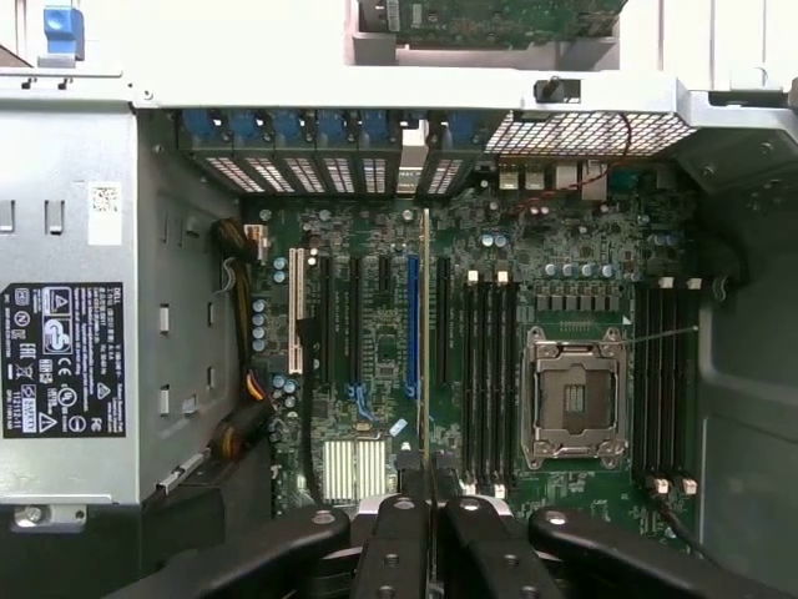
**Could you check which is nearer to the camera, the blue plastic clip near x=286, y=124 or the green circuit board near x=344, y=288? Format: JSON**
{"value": "blue plastic clip"}

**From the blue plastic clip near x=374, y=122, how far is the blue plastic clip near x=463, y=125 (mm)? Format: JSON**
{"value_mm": 41}

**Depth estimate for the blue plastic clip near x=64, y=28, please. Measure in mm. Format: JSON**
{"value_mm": 200}

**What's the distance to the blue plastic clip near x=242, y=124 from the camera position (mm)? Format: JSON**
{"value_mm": 225}

